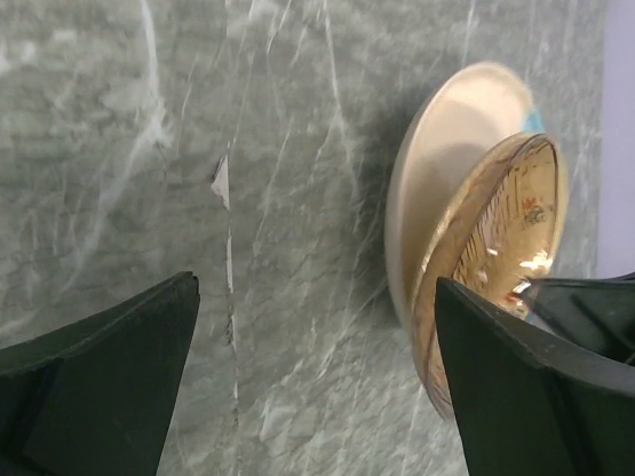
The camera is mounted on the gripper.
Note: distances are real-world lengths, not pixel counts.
| range the point at (x=469, y=4) to the point at (x=201, y=191) | 28.7 cm |
| the point at (x=164, y=326) distance from lens | 12.0 cm |
| closest to lens, the point at (x=458, y=47) or the point at (x=33, y=216) | the point at (x=33, y=216) |
| the point at (x=201, y=191)/the point at (x=469, y=4) farther from lens | the point at (x=469, y=4) |
| how much farther the point at (x=509, y=295) is than the point at (x=252, y=133) | 6.7 cm |
